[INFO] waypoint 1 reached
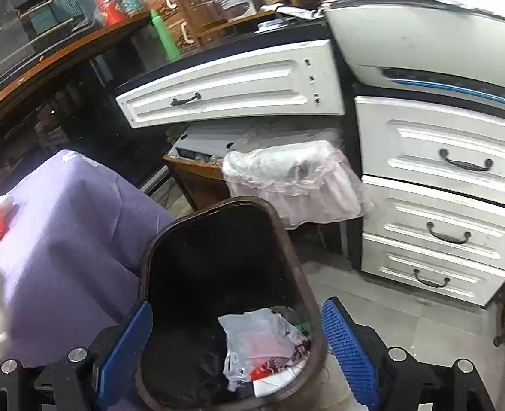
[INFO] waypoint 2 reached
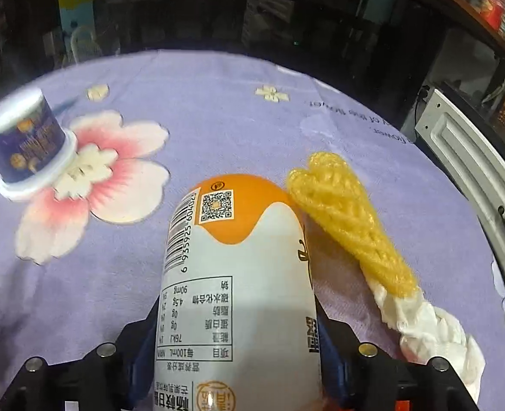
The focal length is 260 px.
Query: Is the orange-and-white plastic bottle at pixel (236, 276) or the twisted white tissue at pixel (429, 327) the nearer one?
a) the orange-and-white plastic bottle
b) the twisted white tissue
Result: a
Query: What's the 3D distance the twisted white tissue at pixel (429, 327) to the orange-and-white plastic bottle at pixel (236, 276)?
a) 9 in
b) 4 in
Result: b
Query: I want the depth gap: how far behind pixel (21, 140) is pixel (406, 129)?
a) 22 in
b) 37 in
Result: b
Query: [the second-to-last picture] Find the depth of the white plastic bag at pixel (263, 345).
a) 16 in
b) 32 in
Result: a
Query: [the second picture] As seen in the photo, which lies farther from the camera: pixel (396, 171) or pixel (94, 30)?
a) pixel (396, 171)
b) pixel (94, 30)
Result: b
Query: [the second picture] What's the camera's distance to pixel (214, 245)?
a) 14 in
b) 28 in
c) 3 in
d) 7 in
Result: c
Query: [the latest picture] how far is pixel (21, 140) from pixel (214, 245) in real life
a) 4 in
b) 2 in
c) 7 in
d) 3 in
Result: c
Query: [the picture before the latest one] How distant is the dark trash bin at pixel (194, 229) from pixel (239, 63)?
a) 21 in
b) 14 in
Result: b
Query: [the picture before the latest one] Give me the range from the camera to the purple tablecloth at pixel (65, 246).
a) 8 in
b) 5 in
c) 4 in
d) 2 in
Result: a
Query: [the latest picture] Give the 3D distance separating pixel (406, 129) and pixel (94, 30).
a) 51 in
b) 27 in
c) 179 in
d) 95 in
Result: a
